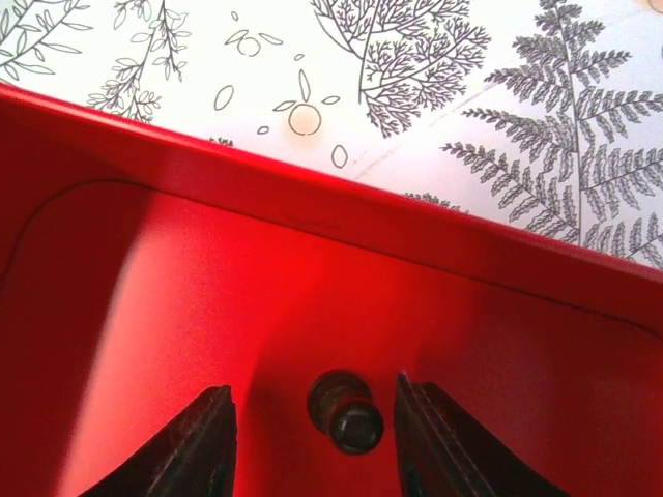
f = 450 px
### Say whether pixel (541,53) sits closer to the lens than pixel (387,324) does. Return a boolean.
False

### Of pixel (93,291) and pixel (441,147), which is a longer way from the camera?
Pixel (441,147)

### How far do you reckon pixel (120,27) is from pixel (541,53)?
0.121m

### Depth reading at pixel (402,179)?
0.124m

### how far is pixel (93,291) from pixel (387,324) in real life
0.074m

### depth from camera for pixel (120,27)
0.119m

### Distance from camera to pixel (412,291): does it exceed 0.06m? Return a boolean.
True

